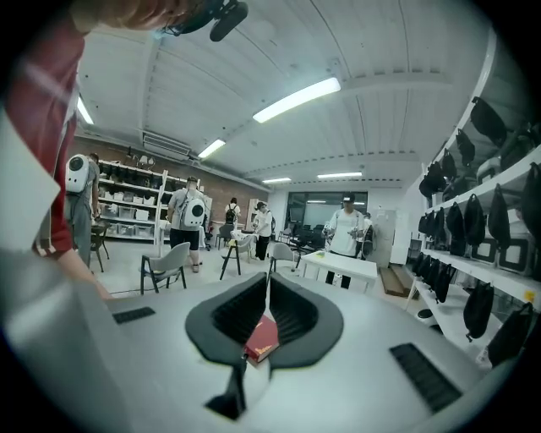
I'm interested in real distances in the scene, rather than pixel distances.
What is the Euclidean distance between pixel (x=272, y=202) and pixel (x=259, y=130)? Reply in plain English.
About 3.20 m, straight-line.
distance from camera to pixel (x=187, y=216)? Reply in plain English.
Around 1.72 m.
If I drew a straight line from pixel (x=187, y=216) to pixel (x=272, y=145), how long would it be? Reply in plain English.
About 2.43 m.
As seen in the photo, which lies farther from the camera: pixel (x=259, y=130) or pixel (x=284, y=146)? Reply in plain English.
It's pixel (x=284, y=146).
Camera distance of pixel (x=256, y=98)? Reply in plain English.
It's roughly 1.55 m from the lens.
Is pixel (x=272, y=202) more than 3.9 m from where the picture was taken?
yes
